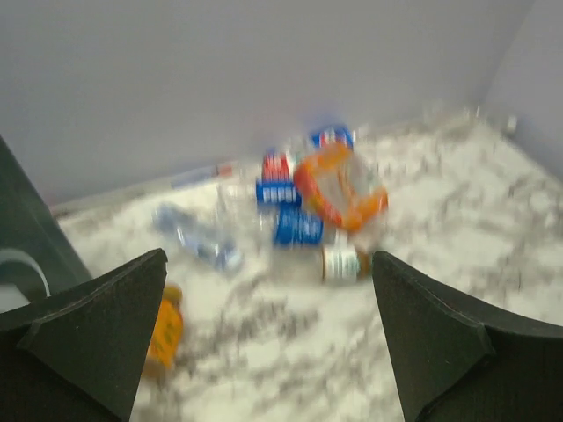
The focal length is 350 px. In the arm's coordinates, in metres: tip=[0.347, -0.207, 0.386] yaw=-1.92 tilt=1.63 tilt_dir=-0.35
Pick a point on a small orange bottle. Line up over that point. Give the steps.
Small orange bottle: at (167, 333)
Where the gripper would land: below the image
Gap right in the image ≈ -0.132 m
Gap up in the image ≈ 0.098 m
Image right, in the arm's axes = (cos(yaw), sin(yaw)) = (cos(-1.92), sin(-1.92)) = (-0.342, -0.940)
Image up, in the arm's axes = (-sin(yaw), cos(yaw)) = (0.940, -0.342)
Move = gap right * image right + gap up * image up = -0.132 * (-0.342, -0.940) + 0.098 * (0.940, -0.342) = (0.137, 0.091) m
New position = tip + move = (0.347, -0.207) + (0.137, 0.091) = (0.484, -0.116) m
Length of the move = sqrt(0.137^2 + 0.091^2) = 0.164 m
Lined up to begin with (within 0.02 m)? 0.164 >= 0.02, so no
